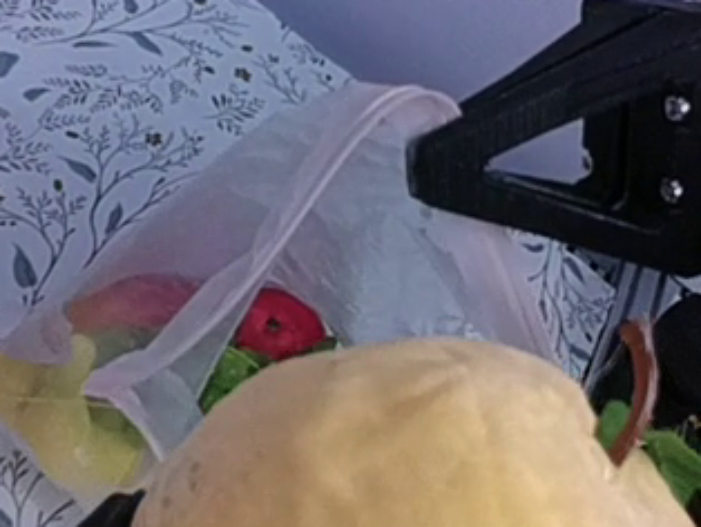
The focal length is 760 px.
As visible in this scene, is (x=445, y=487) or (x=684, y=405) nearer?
(x=445, y=487)

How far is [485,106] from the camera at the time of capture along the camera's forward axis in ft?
0.546

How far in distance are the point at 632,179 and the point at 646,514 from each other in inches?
5.12

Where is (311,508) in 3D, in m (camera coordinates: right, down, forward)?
(-0.004, 0.022, 0.066)

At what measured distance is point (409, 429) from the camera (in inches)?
2.72

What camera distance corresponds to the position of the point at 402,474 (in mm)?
66

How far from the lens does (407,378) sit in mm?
75

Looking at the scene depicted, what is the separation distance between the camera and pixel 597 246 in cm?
17.9

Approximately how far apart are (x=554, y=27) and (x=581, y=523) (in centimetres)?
65.5

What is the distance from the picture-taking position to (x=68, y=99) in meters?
0.543

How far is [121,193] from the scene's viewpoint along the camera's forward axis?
0.516 metres

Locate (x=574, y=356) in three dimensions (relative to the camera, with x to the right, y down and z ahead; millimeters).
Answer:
(185, 80, 615)

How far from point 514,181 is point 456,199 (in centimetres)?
1.6

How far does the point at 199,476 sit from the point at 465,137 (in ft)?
0.363

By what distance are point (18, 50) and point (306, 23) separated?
0.331 m

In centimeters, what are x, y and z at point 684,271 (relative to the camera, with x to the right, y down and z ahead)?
(8.4, 0.4, 18.1)

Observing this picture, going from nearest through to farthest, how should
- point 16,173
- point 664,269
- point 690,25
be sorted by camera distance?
point 690,25 → point 664,269 → point 16,173

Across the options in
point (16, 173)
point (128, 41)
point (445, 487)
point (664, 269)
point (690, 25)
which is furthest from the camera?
point (128, 41)

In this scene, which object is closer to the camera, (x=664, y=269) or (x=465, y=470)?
(x=465, y=470)

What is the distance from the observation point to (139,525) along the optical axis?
8.0 centimetres

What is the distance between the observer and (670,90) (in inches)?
6.45

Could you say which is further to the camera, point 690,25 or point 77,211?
point 77,211

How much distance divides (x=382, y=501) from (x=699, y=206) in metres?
0.140
